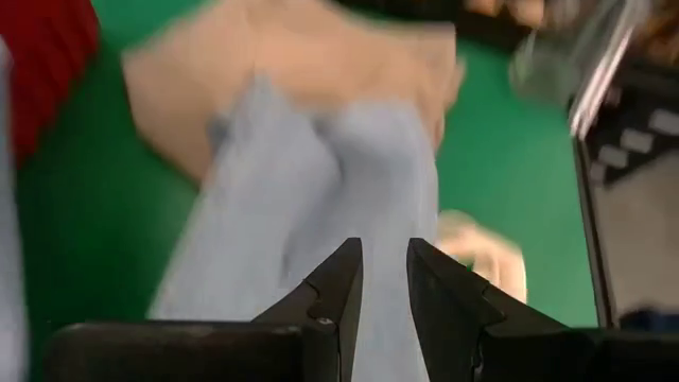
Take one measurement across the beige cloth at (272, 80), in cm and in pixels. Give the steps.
Real size ≈ 33.6 cm
Endpoints: (131, 101), (454, 55)
Size in the image = sqrt((454 - 131)^2 + (101 - 55)^2) = 326 px
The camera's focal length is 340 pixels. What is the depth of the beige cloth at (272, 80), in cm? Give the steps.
Depth = focal length * real size / size in the image = 340 * 33.6 / 326 = 35.0 cm
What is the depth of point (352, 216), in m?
0.280
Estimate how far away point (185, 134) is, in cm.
31.6
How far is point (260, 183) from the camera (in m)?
0.279
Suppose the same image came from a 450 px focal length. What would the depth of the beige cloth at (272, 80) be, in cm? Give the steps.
Depth = focal length * real size / size in the image = 450 * 33.6 / 326 = 46.4 cm
